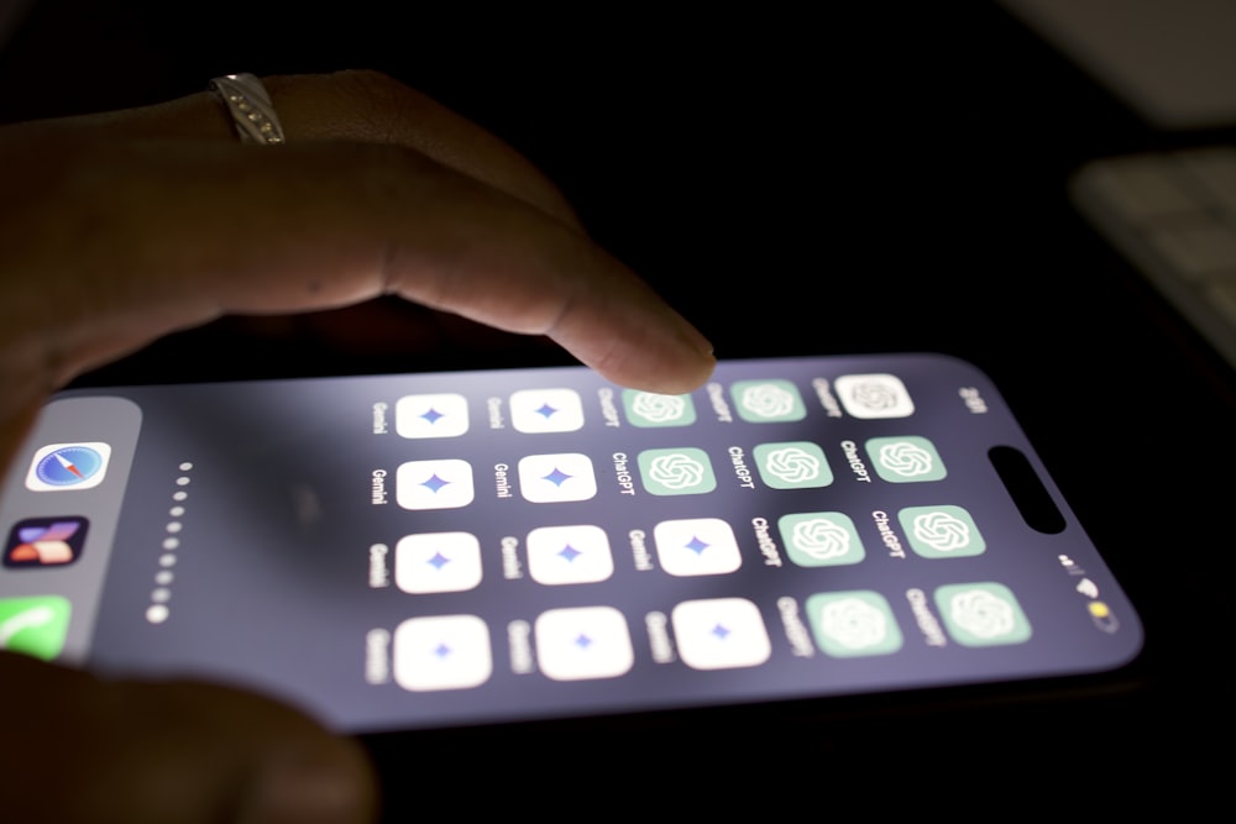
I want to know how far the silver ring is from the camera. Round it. 21 centimeters.
